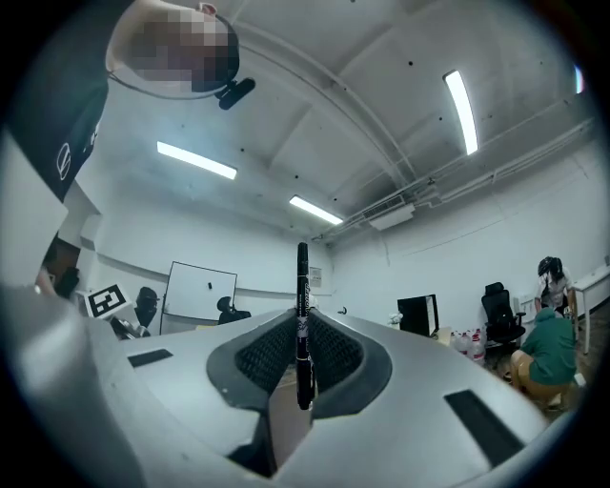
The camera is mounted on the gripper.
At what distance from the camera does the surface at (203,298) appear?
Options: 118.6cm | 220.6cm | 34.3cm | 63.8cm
220.6cm
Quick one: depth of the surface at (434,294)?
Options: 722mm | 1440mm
1440mm
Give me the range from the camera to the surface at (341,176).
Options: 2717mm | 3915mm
2717mm
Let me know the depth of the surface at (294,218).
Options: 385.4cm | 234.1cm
385.4cm
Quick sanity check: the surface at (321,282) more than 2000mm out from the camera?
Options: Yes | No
Yes
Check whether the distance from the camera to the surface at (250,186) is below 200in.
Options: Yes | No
Yes
